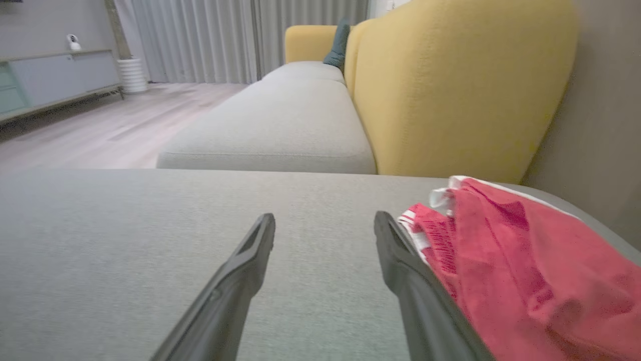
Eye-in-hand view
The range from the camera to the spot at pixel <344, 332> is 0.19 m.
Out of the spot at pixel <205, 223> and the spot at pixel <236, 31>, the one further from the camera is the spot at pixel <236, 31>.
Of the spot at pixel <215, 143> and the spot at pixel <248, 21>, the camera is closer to the spot at pixel <215, 143>.
